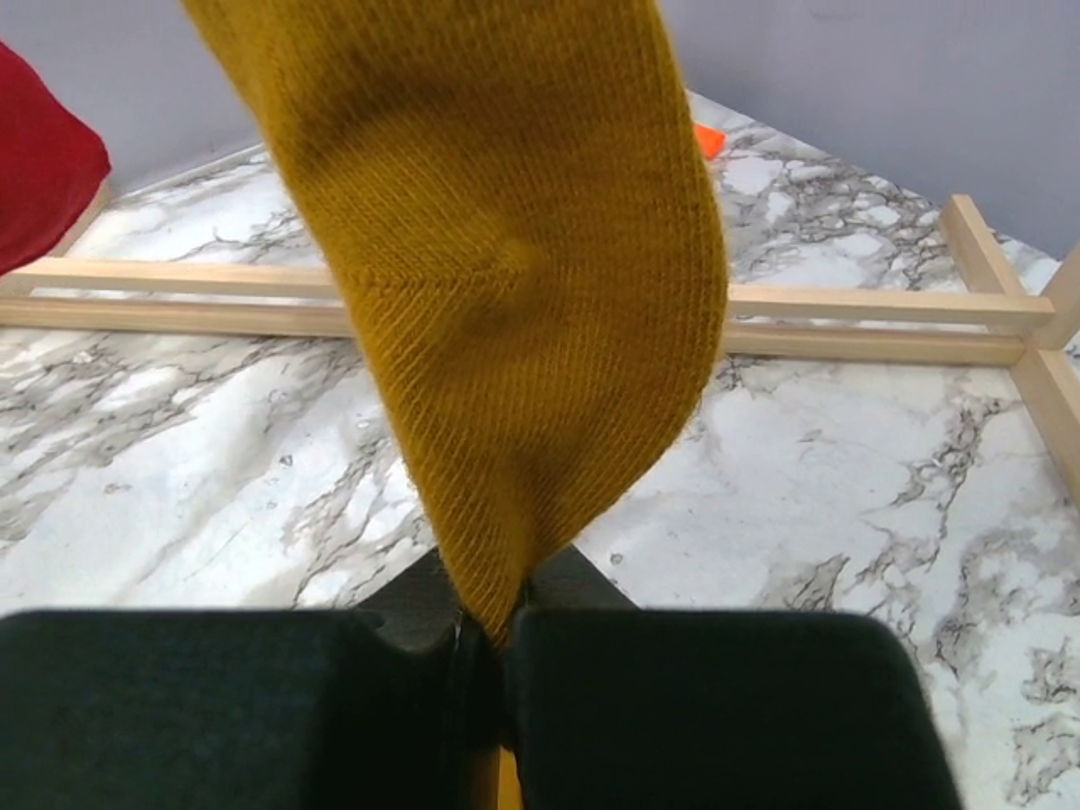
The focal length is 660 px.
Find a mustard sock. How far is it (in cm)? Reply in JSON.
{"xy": [493, 169], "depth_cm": 7.1}
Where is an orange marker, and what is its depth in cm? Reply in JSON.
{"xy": [718, 135], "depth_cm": 50.5}
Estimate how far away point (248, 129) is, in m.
0.523
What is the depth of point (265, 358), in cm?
37.0
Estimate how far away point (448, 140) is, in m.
0.069
